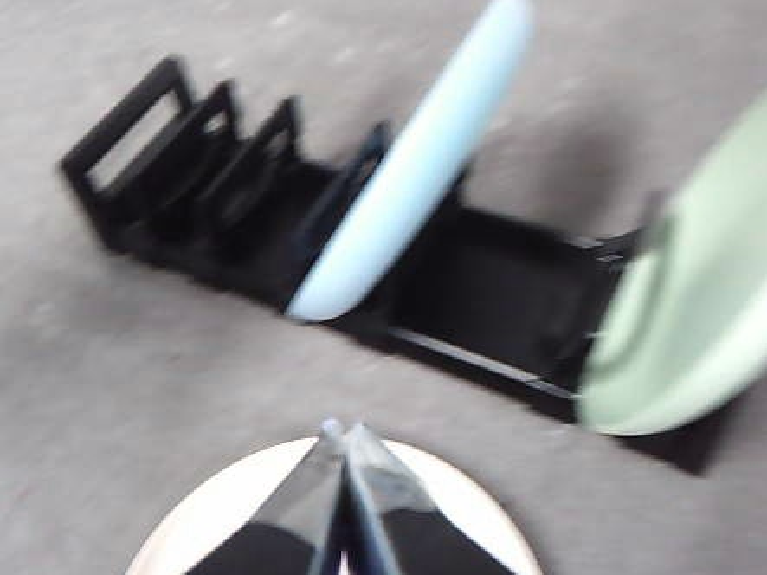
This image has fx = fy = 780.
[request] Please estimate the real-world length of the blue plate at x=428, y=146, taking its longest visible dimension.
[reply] 179 millimeters
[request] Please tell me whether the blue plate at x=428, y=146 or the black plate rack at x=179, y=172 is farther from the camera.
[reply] The black plate rack
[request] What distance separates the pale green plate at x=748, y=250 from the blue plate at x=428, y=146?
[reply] 162 millimeters
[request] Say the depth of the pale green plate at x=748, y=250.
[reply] 359 millimeters
